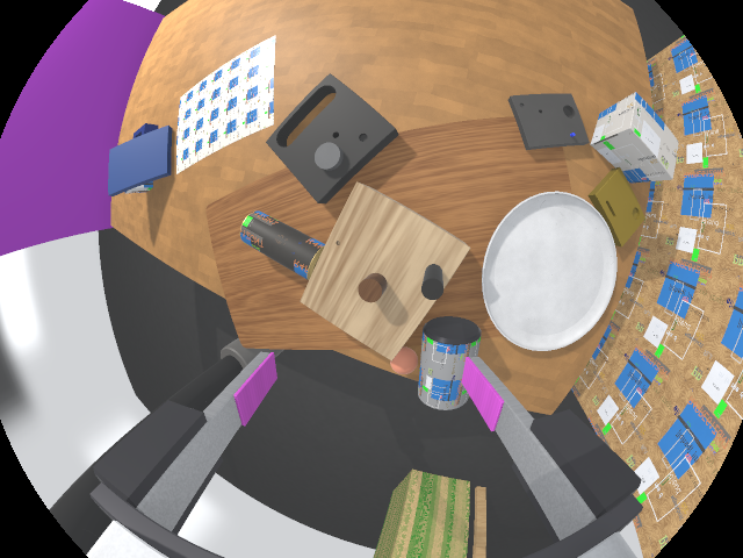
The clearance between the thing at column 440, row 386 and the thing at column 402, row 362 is 0.7 centimetres.
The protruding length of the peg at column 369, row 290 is 2.6 centimetres.
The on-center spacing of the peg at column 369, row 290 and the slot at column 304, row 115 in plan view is 24.6 centimetres.
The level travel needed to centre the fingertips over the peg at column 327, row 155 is 18.0 centimetres.
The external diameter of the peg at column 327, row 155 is 3.5 centimetres.
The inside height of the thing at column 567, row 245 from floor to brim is 1.2 centimetres.
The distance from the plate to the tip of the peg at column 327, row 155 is 1.0 centimetres.
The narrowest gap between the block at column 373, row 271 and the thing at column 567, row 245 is 2.7 centimetres.
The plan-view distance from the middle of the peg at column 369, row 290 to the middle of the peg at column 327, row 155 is 16.7 centimetres.
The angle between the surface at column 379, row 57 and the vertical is 90 degrees.
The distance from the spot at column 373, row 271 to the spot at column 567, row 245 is 26.0 centimetres.
